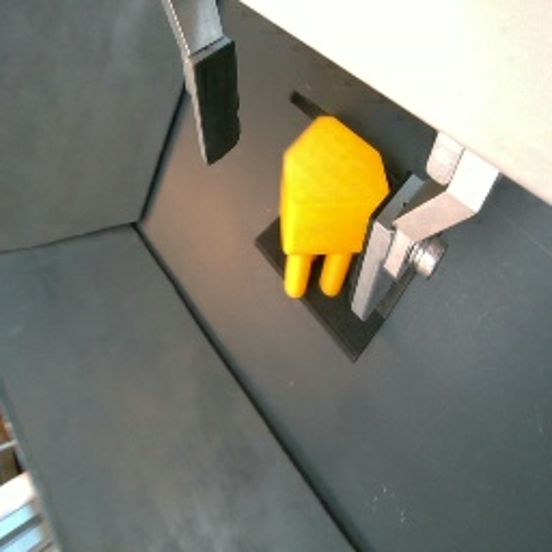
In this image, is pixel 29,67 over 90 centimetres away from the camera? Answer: No
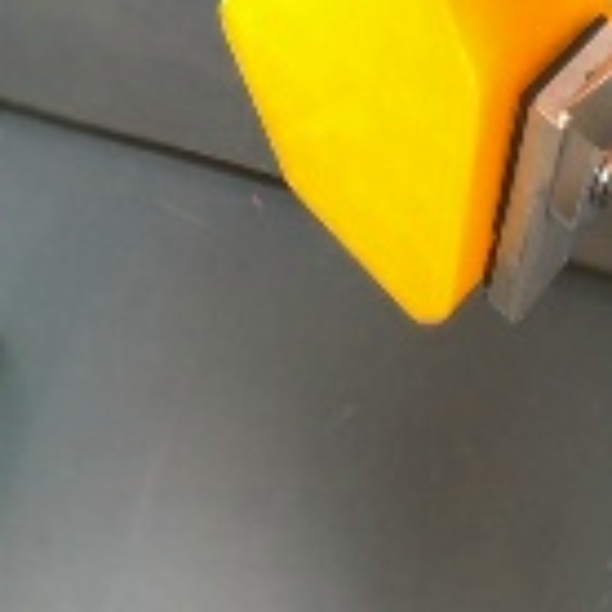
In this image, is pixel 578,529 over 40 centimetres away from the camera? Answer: No
